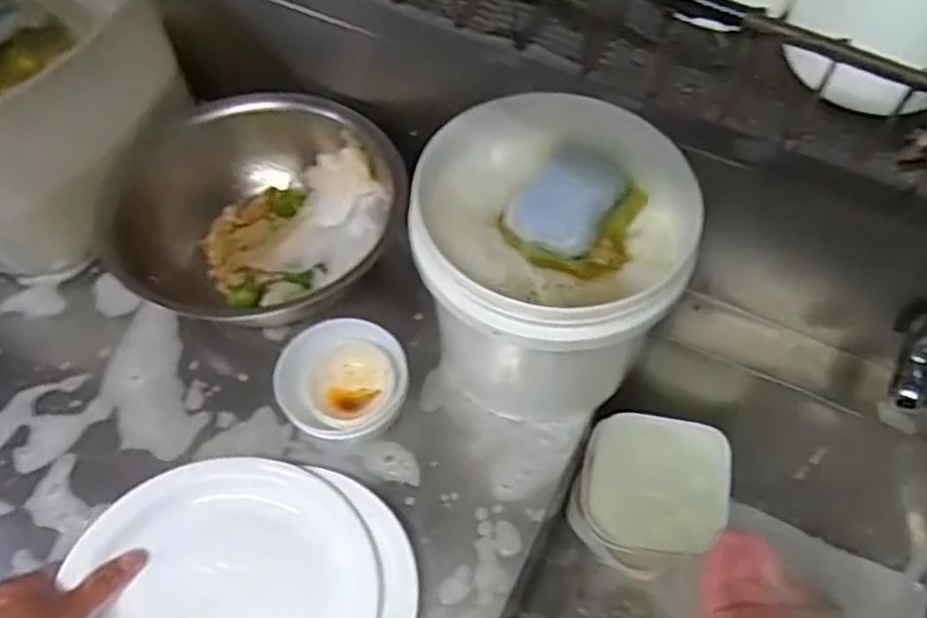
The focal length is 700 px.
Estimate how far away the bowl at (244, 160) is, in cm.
68.3
